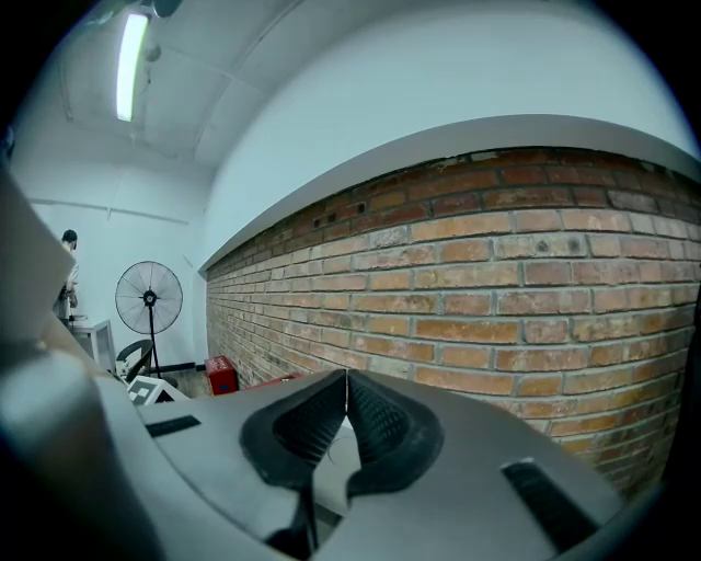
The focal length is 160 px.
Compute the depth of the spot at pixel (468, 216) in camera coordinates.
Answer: The depth is 313mm.
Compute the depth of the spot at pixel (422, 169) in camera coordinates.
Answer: The depth is 375mm.
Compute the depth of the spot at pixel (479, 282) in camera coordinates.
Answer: The depth is 297mm.
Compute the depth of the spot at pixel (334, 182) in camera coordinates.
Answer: The depth is 428mm.
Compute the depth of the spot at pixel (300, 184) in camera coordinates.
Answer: The depth is 439mm.
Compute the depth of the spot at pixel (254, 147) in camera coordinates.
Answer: The depth is 802mm.
